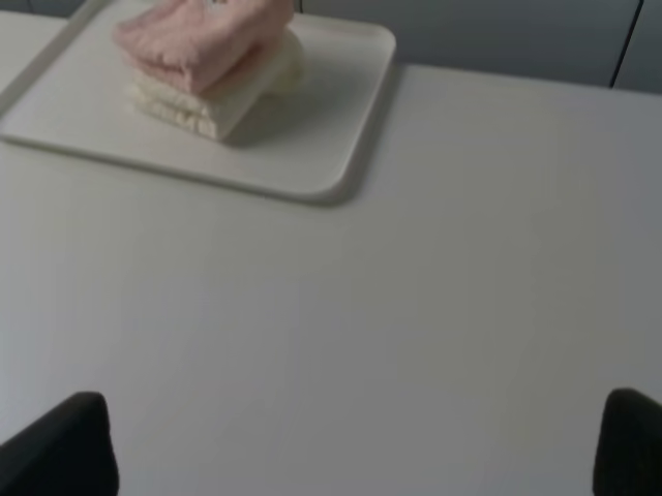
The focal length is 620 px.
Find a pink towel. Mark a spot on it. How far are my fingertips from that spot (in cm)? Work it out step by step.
Where the fingertips would meet: pixel (353, 413), depth ≈ 12.0 cm
Pink towel: pixel (187, 43), depth ≈ 55.3 cm
Ahead = object depth - fingertip depth = 55.3 - 12.0 = 43.3 cm
Right of the fingertips ≈ -12.9 cm
Down from the fingertips ≈ -21.5 cm
Straight-line distance = √(ahead² + right² + down²) = √(43.3² + (-12.9)² + (-21.5)²) = 50.0 cm
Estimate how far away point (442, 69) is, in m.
0.676
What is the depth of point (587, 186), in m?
0.561
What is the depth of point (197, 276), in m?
0.511
